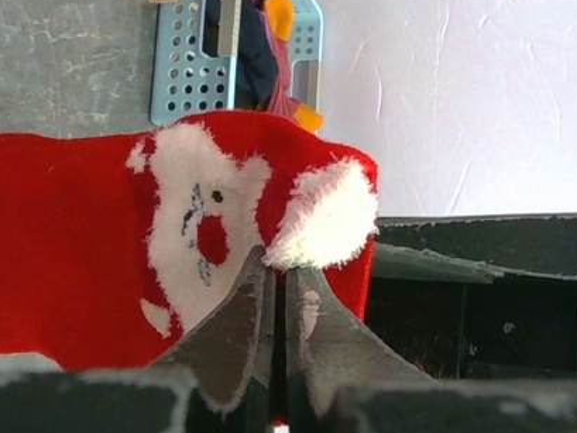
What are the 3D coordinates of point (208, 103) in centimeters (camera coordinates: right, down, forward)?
(-6.9, -9.8, 52.2)

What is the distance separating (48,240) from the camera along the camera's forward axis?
16.9 centimetres

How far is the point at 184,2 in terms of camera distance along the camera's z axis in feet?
1.748

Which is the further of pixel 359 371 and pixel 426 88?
pixel 426 88

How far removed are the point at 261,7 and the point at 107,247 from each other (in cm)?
55.2

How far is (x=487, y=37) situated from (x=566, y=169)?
186mm

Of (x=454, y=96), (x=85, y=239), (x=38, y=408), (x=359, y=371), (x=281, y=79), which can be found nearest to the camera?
(x=38, y=408)

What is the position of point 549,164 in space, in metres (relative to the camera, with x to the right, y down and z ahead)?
(0.309, -0.062, 0.717)

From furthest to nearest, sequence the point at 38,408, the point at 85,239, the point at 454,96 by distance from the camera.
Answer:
the point at 454,96, the point at 85,239, the point at 38,408

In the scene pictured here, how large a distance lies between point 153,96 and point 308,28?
313 millimetres

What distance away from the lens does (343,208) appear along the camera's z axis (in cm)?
12.5

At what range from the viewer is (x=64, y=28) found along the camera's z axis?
42.4cm

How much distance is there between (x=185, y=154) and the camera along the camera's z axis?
0.155m

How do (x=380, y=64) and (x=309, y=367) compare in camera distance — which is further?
(x=380, y=64)

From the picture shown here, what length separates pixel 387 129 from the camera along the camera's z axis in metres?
0.768

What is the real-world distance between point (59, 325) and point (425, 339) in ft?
0.371

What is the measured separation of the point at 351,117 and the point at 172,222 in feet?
2.119

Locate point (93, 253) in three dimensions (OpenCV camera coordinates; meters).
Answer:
(-0.053, 0.010, 0.166)

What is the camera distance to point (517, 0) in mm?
725

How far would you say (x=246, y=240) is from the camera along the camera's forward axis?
0.479ft

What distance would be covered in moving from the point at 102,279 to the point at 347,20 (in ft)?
2.244

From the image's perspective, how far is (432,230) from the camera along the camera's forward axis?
6.86 inches

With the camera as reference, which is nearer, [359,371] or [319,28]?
[359,371]
